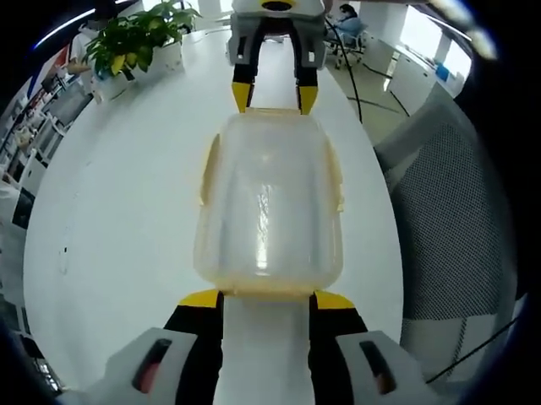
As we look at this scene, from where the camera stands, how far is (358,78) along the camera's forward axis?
189.7 cm

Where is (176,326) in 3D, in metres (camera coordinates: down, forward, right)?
(0.054, 0.060, -0.042)

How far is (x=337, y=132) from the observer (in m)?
0.266

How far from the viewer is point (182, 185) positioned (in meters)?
0.230

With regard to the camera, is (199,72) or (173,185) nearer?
(173,185)

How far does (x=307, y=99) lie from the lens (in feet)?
0.537

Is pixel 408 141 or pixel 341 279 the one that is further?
pixel 408 141

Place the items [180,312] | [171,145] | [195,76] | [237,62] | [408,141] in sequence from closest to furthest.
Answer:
[180,312]
[237,62]
[408,141]
[171,145]
[195,76]

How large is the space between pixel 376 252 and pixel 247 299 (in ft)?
0.535

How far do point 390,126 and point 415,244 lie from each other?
1.901m

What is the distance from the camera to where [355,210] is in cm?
21.0

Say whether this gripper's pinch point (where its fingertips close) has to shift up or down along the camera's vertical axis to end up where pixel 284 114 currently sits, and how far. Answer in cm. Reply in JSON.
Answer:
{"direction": "up", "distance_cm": 15.9}

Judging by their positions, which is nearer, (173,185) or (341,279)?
(341,279)

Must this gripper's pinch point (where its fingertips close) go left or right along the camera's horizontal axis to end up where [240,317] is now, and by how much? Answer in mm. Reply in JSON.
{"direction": "left", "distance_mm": 27}

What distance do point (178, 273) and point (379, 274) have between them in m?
0.242

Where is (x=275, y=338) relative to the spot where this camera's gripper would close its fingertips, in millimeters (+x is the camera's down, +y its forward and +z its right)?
(89, 29, 10)

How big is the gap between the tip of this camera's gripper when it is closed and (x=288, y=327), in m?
0.087

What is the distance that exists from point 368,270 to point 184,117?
39.7 cm

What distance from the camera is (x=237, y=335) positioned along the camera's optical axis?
0.155m

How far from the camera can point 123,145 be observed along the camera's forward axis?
0.278m

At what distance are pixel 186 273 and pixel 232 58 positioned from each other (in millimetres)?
244

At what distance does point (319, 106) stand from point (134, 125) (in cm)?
42.0

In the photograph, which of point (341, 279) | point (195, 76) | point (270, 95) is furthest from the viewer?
point (195, 76)

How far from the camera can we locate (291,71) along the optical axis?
1.206 feet

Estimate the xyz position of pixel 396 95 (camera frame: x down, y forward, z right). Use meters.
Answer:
(-1.644, 1.703, 1.871)

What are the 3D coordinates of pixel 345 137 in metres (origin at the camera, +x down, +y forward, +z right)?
(-0.119, 0.263, 0.128)

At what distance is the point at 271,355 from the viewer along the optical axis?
145 mm
